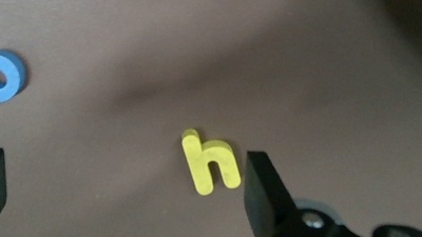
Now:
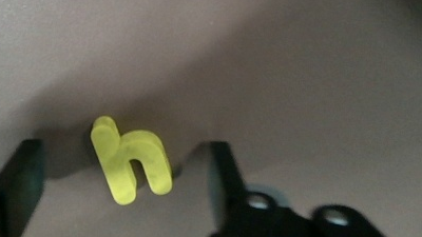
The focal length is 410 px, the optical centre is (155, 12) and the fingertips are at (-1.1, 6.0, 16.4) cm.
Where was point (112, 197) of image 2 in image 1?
[195, 189]
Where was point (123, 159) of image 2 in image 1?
[205, 161]
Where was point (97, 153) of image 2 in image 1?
[186, 155]
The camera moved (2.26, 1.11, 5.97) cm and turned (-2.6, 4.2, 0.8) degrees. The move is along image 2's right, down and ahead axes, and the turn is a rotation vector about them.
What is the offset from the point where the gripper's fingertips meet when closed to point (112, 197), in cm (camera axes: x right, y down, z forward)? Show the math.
In image 1: (195, 189)
Lens distortion: small
With the camera's turn undone = (195, 189) rotated by (2.6, -4.2, -0.8) degrees = (167, 166)
Disparity in x = 167 - 112 = 55 px
Pixels from centre = 167 - 155 = 12 px
Depth = (focal length * move right - pixels from centre * move ahead) / disparity = (410 * 2.26 - 12 * 5.97) / 55 = (926.6 - 71.64) / 55 = 854.96 / 55 = 15.5 cm
Right of the camera = (x - centre x) * depth / focal length = (112 - 155) * 15.5 / 410 = -1.6 cm
Down from the camera = (y - centre y) * depth / focal length = (197 - 12) * 15.5 / 410 = 7.0 cm
From the fingertips = (right, down, depth) - fingertips = (-1.6, 7.0, 15.5) - (-1.1, 6.0, 16.4) = (-0.5, 1.0, -0.9) cm
Would closing now pinch that exact spot? yes
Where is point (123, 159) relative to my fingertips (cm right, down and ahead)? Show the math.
In image 1: (205, 161)
Lens distortion: small
With the camera's turn undone = (205, 161) rotated by (2.6, -4.2, -0.8) degrees = (176, 139)
Disparity in x = 176 - 123 = 53 px
Pixels from centre = 176 - 155 = 21 px
Depth = (focal length * move right - pixels from centre * move ahead) / disparity = (410 * 2.26 - 21 * 5.97) / 53 = (926.6 - 125.37) / 53 = 801.23 / 53 = 15.1 cm
Right of the camera = (x - centre x) * depth / focal length = (123 - 155) * 15.1 / 410 = -1.2 cm
Down from the camera = (y - centre y) * depth / focal length = (159 - 12) * 15.1 / 410 = 5.4 cm
From the fingertips = (right, down, depth) - fingertips = (-1.2, 5.4, 15.1) - (-1.1, 6.0, 16.4) = (-0.1, -0.6, -1.3) cm
Would closing now pinch that exact spot? yes
